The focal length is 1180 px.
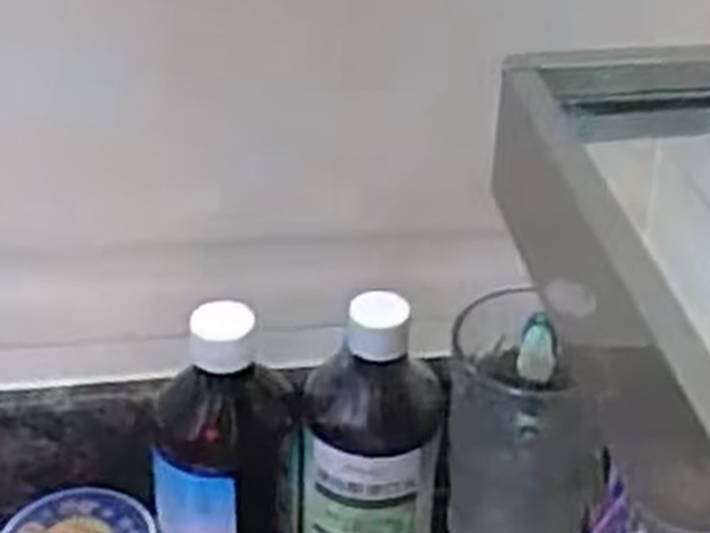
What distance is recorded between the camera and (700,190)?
552 mm

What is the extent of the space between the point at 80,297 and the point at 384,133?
0.153m

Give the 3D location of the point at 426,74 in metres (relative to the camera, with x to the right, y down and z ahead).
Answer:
(0.031, -0.084, 0.509)

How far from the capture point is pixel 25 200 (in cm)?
51.4

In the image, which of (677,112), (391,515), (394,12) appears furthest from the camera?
(391,515)

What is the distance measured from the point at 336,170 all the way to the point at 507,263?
9.2 cm

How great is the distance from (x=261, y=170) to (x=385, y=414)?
12.1 centimetres

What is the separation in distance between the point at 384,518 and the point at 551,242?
146 mm

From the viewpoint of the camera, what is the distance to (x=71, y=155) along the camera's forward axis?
50.7cm

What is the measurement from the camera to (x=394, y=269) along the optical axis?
559 mm

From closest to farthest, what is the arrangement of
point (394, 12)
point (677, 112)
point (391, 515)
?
point (677, 112)
point (394, 12)
point (391, 515)

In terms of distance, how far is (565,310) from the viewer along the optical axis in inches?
20.19

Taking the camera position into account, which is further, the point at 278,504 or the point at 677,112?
the point at 278,504

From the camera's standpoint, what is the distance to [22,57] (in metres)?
0.477

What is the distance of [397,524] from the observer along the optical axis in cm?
53.7

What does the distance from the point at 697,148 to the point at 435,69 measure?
0.129 m

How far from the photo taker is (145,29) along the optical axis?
0.474 metres

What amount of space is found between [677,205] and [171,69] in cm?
24.6

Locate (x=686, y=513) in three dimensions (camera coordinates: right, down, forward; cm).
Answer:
(15.0, 11.2, 53.3)

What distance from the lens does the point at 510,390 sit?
19.50 inches

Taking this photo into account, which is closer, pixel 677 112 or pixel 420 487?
pixel 677 112

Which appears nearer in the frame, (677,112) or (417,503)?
(677,112)

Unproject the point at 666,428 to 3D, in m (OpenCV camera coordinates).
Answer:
(0.143, 0.074, 0.541)
